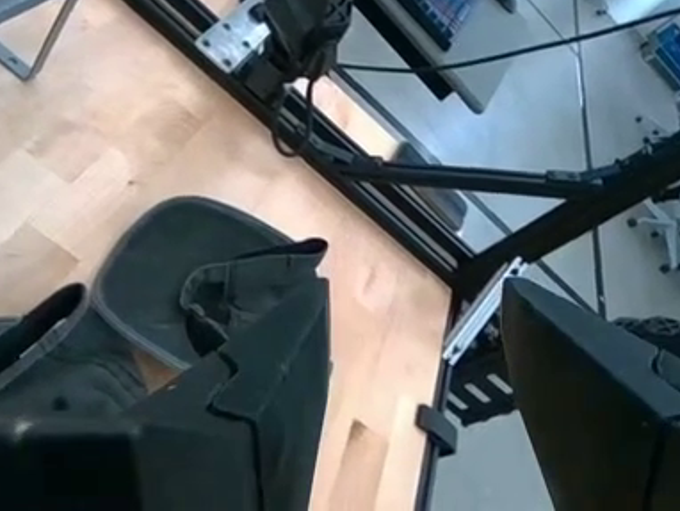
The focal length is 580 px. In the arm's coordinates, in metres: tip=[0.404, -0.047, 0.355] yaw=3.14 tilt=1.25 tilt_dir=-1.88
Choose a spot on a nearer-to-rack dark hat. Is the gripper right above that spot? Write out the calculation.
Nearer-to-rack dark hat: at (187, 287)
Where the gripper would land: below the image
Gap right in the image ≈ 0.087 m
Gap up in the image ≈ 0.223 m
Image right, in the arm's axes = (cos(yaw), sin(yaw)) = (cos(3.14), sin(3.14)) = (-1.000, 0.002)
Image up, in the arm's axes = (-sin(yaw), cos(yaw)) = (-0.002, -1.000)
Move = gap right · image right + gap up · image up = 0.087 · (-1.000, 0.002) + 0.223 · (-0.002, -1.000) = (-0.087, -0.223) m
Goal = tip + move = (0.404, -0.047) + (-0.087, -0.223) = (0.317, -0.270) m
Length of the move = √((-0.087)² + (-0.223)²) = 0.239 m
Lined up (within 0.02 m)? 0.239 ≥ 0.02, so no
